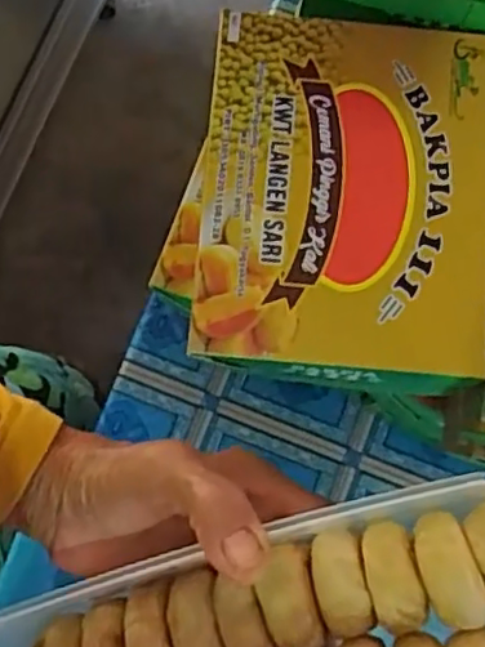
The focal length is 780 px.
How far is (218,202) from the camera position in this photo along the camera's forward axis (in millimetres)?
325

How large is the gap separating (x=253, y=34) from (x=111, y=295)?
0.996 metres

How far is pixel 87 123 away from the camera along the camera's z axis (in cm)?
133.8

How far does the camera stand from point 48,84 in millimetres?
1185

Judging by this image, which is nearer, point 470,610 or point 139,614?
point 470,610

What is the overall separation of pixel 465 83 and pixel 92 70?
43.91 inches

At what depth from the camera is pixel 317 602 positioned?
0.311m

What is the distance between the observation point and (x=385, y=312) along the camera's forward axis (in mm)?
324

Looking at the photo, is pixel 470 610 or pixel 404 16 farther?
pixel 404 16

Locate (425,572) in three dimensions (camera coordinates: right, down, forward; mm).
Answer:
(69, 93, 305)

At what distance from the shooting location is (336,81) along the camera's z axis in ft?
1.082

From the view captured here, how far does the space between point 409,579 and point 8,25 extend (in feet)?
3.416

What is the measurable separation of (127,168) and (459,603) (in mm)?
1138

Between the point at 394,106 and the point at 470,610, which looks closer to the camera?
the point at 470,610

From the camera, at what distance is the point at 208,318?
1.061 feet

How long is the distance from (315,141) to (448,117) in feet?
0.197

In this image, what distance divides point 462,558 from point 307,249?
0.133 meters

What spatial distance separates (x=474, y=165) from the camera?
12.91 inches

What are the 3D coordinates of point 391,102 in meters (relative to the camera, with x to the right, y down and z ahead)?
(0.065, -0.097, 0.329)

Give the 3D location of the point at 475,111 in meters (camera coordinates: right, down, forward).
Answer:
(0.103, -0.094, 0.331)

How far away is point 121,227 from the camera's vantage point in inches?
52.32
